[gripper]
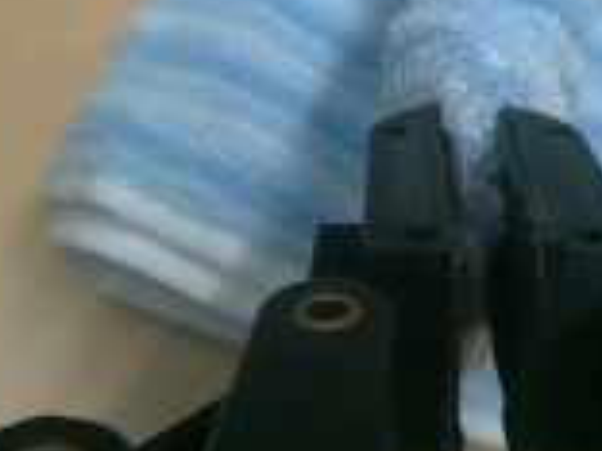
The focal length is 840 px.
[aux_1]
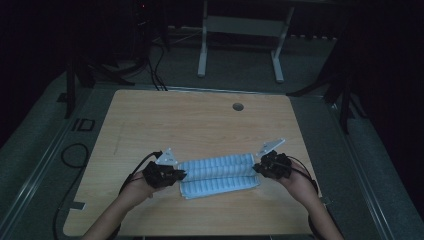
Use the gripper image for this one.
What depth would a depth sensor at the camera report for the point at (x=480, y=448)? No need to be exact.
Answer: about 16 cm
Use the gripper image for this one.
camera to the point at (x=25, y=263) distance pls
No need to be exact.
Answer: about 18 cm
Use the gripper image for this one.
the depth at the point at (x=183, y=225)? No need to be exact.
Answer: about 15 cm
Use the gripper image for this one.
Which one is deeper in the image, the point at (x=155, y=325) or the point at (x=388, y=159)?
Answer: the point at (x=155, y=325)
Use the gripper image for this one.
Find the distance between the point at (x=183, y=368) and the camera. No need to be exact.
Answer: about 17 cm
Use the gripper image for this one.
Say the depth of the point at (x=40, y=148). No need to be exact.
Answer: about 18 cm
